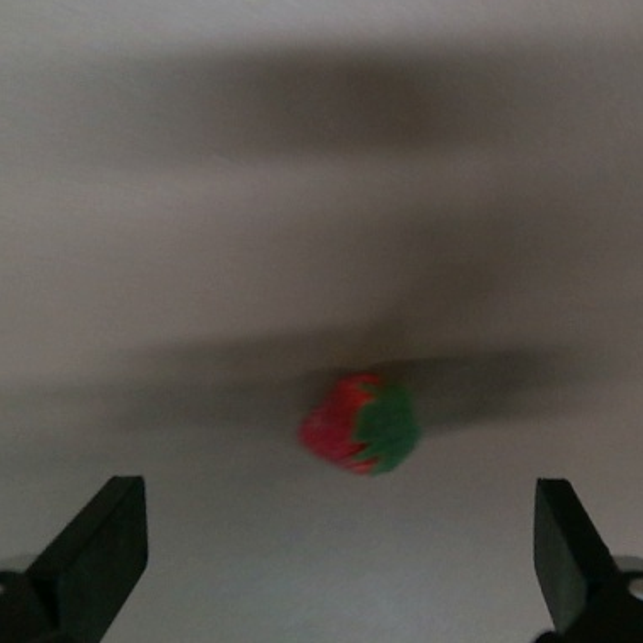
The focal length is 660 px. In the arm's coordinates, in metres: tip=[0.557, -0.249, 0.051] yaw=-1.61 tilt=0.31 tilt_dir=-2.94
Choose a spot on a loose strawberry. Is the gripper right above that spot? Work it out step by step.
Loose strawberry: pixel (360, 423)
Spot straight below the gripper: (339, 380)
Gap right in the picture ~ 0.006 m
Gap up in the picture ~ -0.007 m
Picture right, in the arm's axes = (cos(yaw), sin(yaw)) = (cos(-1.61), sin(-1.61)) = (-0.039, -0.999)
Picture up, in the arm's axes = (-sin(yaw), cos(yaw)) = (0.999, -0.039)
Move = gap right * picture right + gap up * picture up = 0.006 * (-0.039, -0.999) + (-0.007) * (0.999, -0.039) = (-0.007, -0.006) m
Goal = tip + move = (0.557, -0.249) + (-0.007, -0.006) = (0.550, -0.255) m
Length of the move = sqrt((-0.007)**2 + (-0.006)**2) = 0.009 m
Lined up (within 0.02 m)? 0.009 < 0.02, so yes
